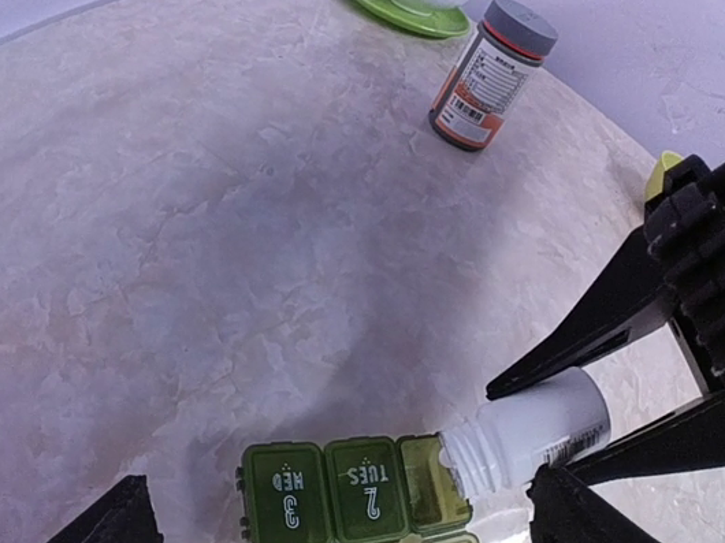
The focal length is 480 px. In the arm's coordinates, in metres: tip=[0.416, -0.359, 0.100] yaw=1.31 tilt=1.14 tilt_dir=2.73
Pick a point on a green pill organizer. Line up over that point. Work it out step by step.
Green pill organizer: at (359, 494)
Going straight down, the gripper lands at: (284, 531)
Offset right in the image ≈ 0.026 m
Offset up in the image ≈ 0.013 m
Image right, in the arm's axes = (cos(yaw), sin(yaw)) = (cos(1.31), sin(1.31)) = (0.258, 0.966)
Image up, in the arm's axes = (-sin(yaw), cos(yaw)) = (-0.966, 0.258)
Move = offset right * image right + offset up * image up = 0.026 * (0.258, 0.966) + 0.013 * (-0.966, 0.258) = (-0.006, 0.028) m
Target = tip + move = (0.416, -0.359) + (-0.006, 0.028) = (0.410, -0.331) m
Length of the move = sqrt((-0.006)^2 + 0.028^2) = 0.029 m
Lined up before the move (within 0.02 m)? 0.029 >= 0.02, so no
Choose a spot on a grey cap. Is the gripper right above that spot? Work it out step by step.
Grey cap: at (510, 19)
Going straight down, the gripper lands at: (284, 531)
Offset right in the image ≈ 0.111 m
Offset up in the image ≈ 0.266 m
Image right, in the arm's axes = (cos(yaw), sin(yaw)) = (cos(1.31), sin(1.31)) = (0.258, 0.966)
Image up, in the arm's axes = (-sin(yaw), cos(yaw)) = (-0.966, 0.258)
Move = offset right * image right + offset up * image up = 0.111 * (0.258, 0.966) + 0.266 * (-0.966, 0.258) = (-0.228, 0.176) m
Target = tip + move = (0.416, -0.359) + (-0.228, 0.176) = (0.188, -0.183) m
Length of the move = sqrt((-0.228)^2 + 0.176^2) = 0.288 m
Lined up (within 0.02 m)? 0.288 >= 0.02, so no
